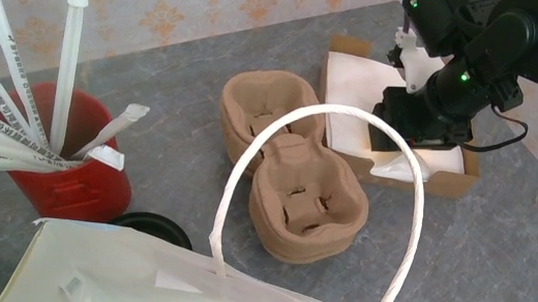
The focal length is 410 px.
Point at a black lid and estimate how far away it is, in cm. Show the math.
Position in the image: (150, 223)
Edges: (122, 215), (187, 237)
Size in pixels = √((187 − 122)² + (237 − 215)²) = 69 px
Real size ≈ 6.2 cm
Depth = focal length × real size / size in pixels = 410 × 6.2 / 69 = 36.8 cm
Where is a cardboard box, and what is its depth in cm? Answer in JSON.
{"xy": [445, 184], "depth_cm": 53.5}
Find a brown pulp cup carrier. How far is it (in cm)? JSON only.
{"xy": [308, 201], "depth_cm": 44.2}
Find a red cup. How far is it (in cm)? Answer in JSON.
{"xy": [88, 192], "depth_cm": 35.7}
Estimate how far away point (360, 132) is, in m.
0.53
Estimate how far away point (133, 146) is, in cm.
47.9
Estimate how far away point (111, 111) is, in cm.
49.3
